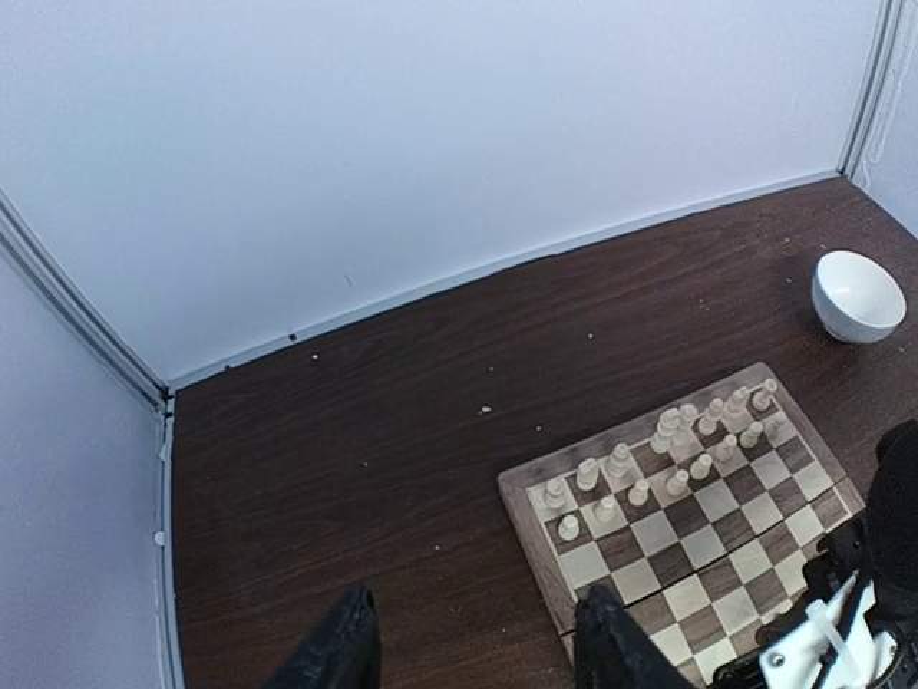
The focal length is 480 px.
(1) How far is the board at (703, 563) beyond where the jaws currently end, along the gripper axis? Round it.
Solution: 17 cm
(2) Test item: indicate whether the board is located left or right of the gripper.
Solution: right
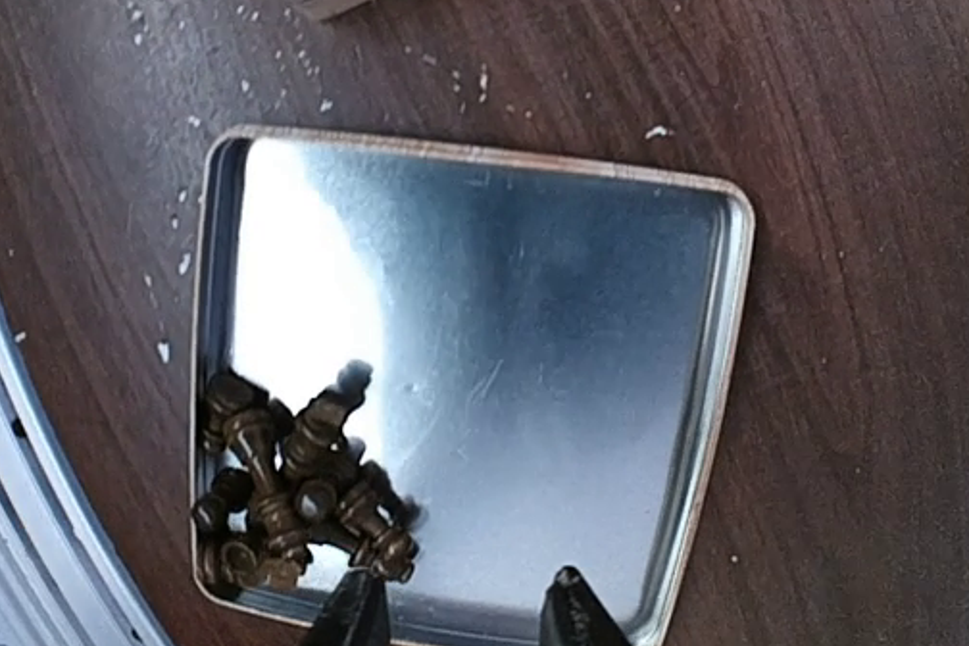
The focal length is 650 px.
(3) How far is the metal tray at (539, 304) beyond where the jaws currently end, along the gripper axis? Round it.
Solution: 11 cm
(4) Test item: indicate whether the metal tray is located left or right of the gripper.
Solution: right
